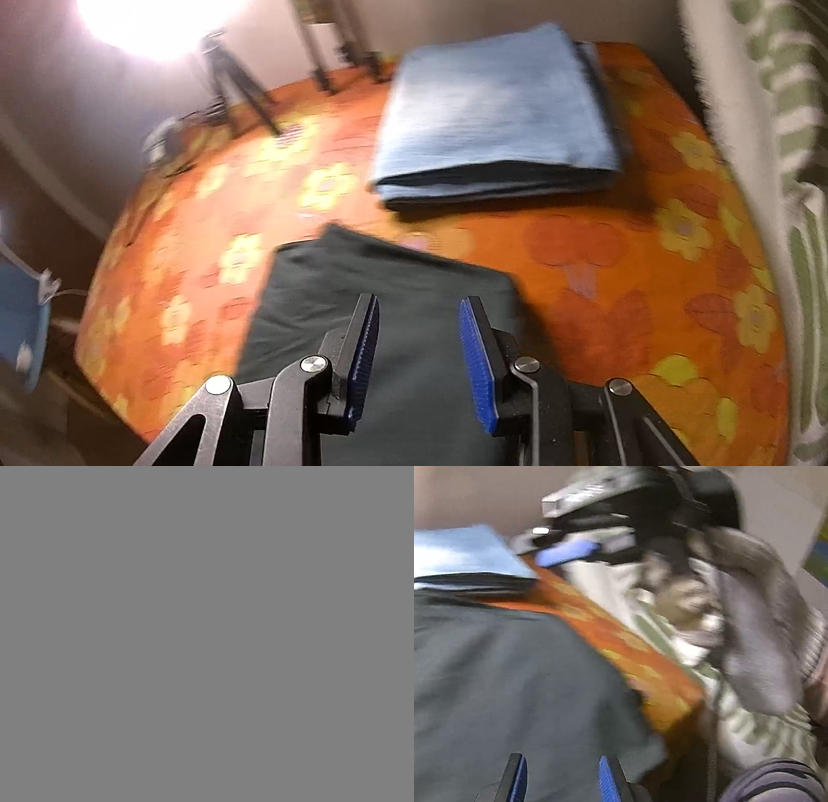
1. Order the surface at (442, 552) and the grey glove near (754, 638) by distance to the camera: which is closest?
the grey glove near (754, 638)
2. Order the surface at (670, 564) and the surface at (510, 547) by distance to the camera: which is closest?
the surface at (670, 564)
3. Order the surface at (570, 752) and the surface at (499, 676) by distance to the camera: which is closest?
the surface at (570, 752)
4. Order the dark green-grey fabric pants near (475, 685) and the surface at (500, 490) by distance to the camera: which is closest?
the dark green-grey fabric pants near (475, 685)
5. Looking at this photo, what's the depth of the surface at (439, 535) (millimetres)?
Roughly 455 mm from the viewpoint.
